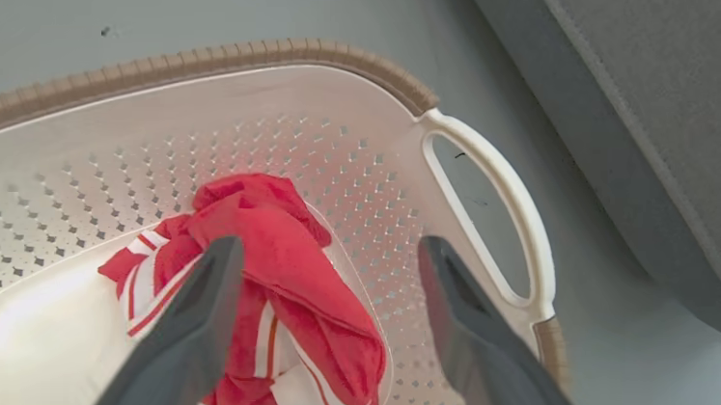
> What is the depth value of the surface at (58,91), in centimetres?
about 18.8cm
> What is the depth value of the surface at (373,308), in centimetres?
about 32.8cm
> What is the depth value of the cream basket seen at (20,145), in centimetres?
about 19.7cm
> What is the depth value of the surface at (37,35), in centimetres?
about 34.9cm
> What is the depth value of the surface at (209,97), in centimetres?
about 23.6cm
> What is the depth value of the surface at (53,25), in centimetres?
about 35.6cm
